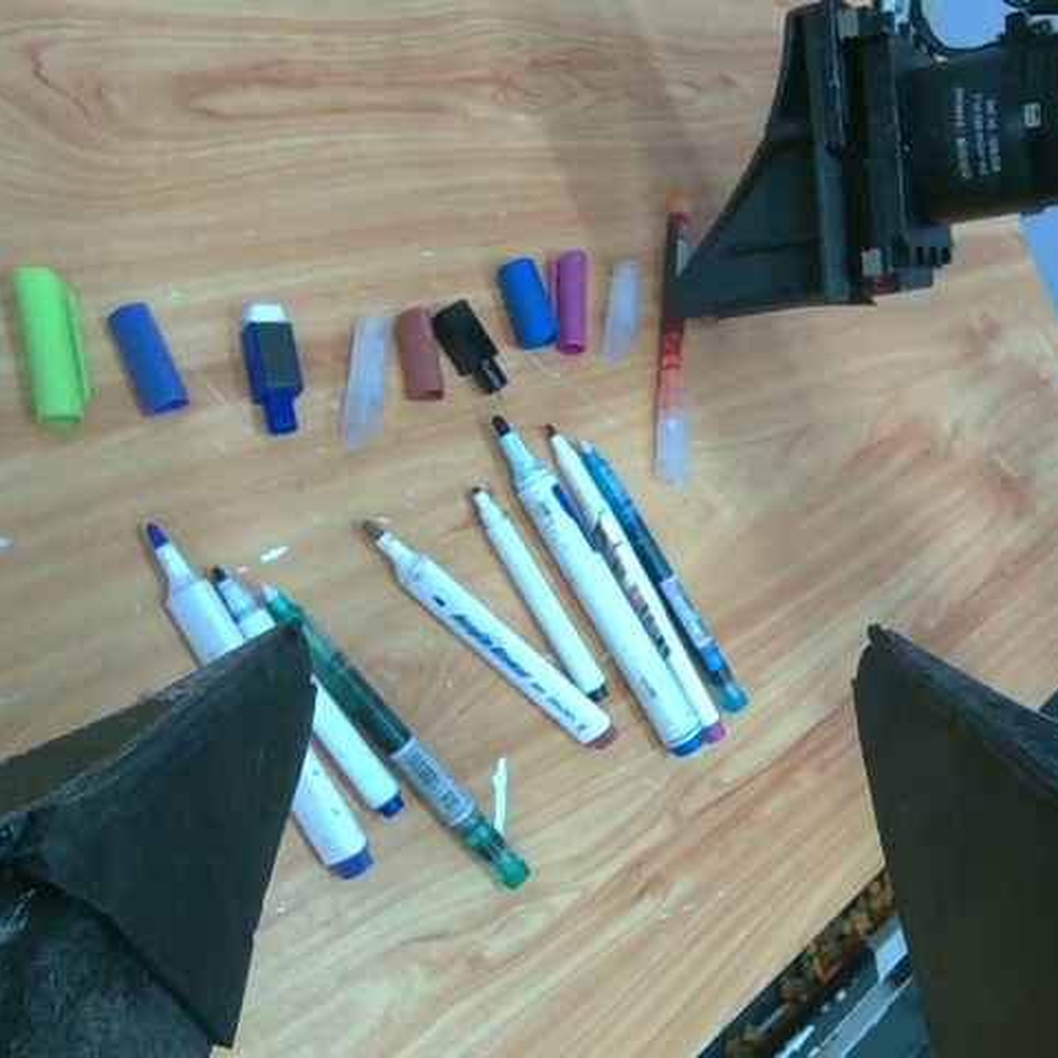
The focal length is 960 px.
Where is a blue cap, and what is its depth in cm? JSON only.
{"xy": [133, 325], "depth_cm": 26.6}
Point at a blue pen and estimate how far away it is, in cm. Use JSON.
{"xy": [607, 479], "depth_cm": 35.8}
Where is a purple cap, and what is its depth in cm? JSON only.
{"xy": [574, 263], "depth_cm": 37.2}
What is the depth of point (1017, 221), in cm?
65.5
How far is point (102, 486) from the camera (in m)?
0.258
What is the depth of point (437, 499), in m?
0.321
